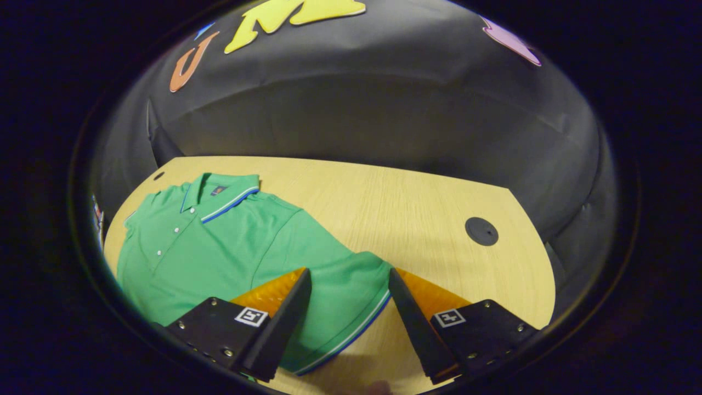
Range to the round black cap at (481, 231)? 17.7 cm
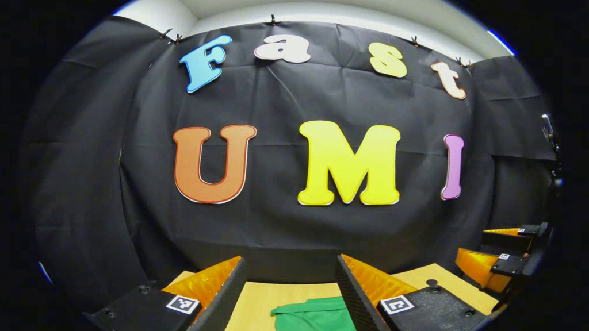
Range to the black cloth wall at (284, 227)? 51.3 cm
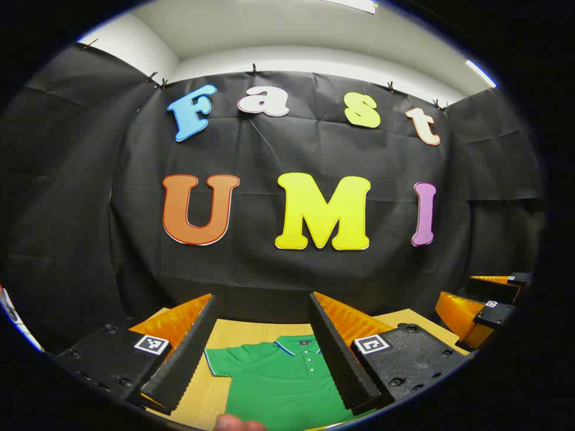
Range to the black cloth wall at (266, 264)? 62.7 cm
